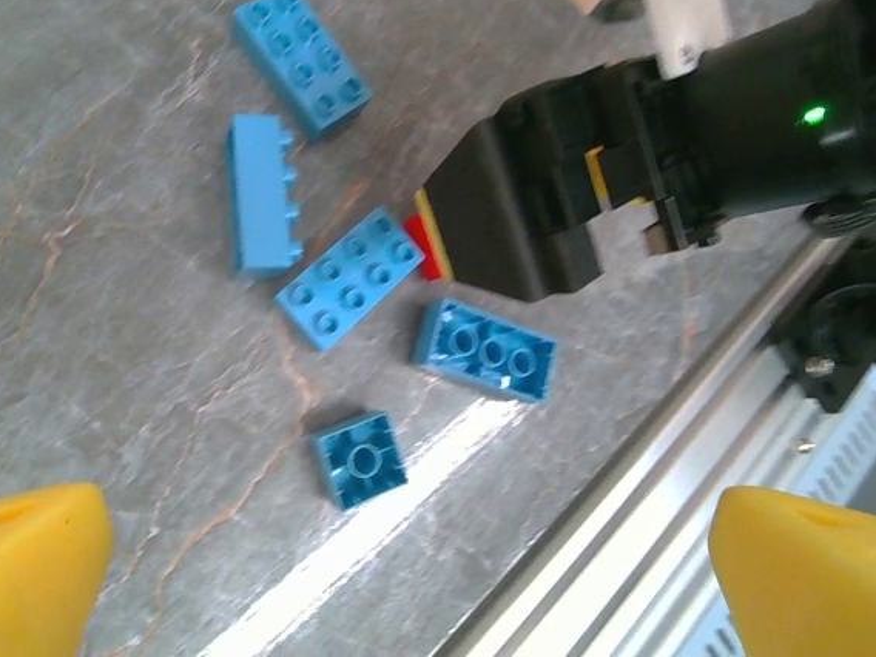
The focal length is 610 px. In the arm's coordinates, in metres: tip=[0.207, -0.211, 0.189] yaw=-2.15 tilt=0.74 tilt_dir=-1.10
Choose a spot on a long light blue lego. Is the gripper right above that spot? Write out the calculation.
Long light blue lego: at (366, 264)
Where the gripper would land: (239, 442)
Offset right in the picture ~ 0.050 m
Offset up in the picture ~ 0.076 m
Picture right, in the arm's axes = (cos(yaw), sin(yaw)) = (cos(-2.15), sin(-2.15)) = (-0.547, -0.837)
Picture up, in the arm's axes = (-sin(yaw), cos(yaw)) = (0.837, -0.547)
Move = offset right * picture right + offset up * picture up = 0.050 * (-0.547, -0.837) + 0.076 * (0.837, -0.547) = (0.036, -0.083) m
Target = tip + move = (0.207, -0.211) + (0.036, -0.083) = (0.243, -0.294) m
Length of the move = sqrt(0.036**2 + (-0.083)**2) = 0.090 m
Lined up (within 0.02 m)? 0.090 >= 0.02, so no
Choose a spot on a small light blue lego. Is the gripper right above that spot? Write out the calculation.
Small light blue lego: at (279, 33)
Where the gripper would land: (239, 442)
Offset right in the picture ~ 0.008 m
Offset up in the picture ~ 0.176 m
Picture right, in the arm's axes = (cos(yaw), sin(yaw)) = (cos(-2.15), sin(-2.15)) = (-0.547, -0.837)
Picture up, in the arm's axes = (-sin(yaw), cos(yaw)) = (0.837, -0.547)
Move = offset right * picture right + offset up * picture up = 0.008 * (-0.547, -0.837) + 0.176 * (0.837, -0.547) = (0.143, -0.103) m
Target = tip + move = (0.207, -0.211) + (0.143, -0.103) = (0.350, -0.314) m
Length of the move = sqrt(0.143**2 + (-0.103)**2) = 0.176 m
Lined up (within 0.02 m)? 0.176 >= 0.02, so no
